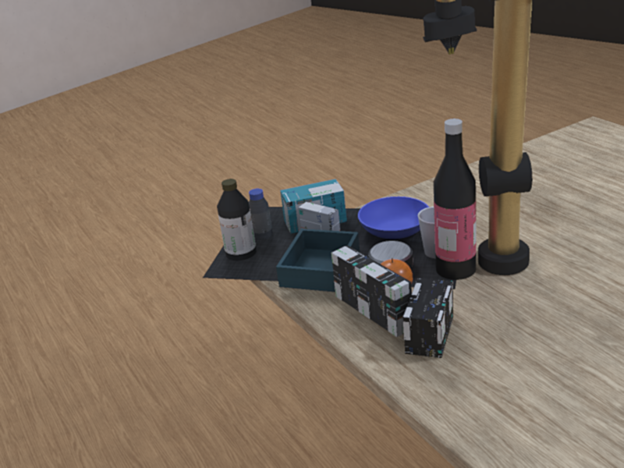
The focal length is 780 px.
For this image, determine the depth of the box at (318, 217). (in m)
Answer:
1.61
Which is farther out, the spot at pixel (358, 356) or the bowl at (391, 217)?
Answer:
bowl at (391, 217)
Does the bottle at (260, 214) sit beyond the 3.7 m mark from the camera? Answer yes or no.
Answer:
No
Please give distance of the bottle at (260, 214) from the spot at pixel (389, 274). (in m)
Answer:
0.42
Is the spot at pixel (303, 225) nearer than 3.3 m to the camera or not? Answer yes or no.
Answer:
Yes
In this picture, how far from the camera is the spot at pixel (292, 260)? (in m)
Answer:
1.55
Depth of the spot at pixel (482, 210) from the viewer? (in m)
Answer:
1.69
